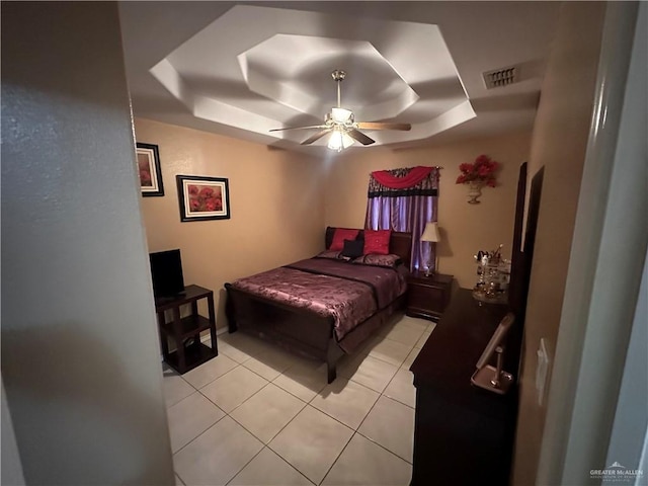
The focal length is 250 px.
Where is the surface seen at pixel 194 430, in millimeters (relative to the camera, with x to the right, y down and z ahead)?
(-896, 1304, 1748)

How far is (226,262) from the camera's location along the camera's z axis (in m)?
3.14

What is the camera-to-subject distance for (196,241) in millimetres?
2834

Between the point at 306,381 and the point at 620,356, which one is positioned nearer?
the point at 620,356

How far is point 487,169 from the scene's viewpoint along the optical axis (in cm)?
309

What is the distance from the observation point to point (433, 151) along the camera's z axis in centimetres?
353

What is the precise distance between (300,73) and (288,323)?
2294mm

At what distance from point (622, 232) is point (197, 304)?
10.3 feet

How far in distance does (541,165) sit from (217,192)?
2.92 m

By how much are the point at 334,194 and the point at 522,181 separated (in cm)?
323

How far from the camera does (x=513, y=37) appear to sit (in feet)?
4.20

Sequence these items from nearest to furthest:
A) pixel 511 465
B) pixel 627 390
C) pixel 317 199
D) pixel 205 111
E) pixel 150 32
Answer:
pixel 627 390, pixel 511 465, pixel 150 32, pixel 205 111, pixel 317 199

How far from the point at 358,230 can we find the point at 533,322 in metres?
3.31

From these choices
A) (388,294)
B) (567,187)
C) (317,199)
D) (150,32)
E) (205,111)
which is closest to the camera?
(567,187)

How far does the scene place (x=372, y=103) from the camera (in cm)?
286

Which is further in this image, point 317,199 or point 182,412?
point 317,199

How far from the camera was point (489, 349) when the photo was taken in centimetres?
95

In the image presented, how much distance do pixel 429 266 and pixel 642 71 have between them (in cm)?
357

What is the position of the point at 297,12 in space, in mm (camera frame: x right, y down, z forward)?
(-133, -1140, 1246)

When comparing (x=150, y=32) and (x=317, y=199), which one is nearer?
(x=150, y=32)

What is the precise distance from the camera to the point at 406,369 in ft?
7.78

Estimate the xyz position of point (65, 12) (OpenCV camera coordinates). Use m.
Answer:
(-0.56, -0.50, 0.55)

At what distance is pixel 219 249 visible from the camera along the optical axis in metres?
3.06
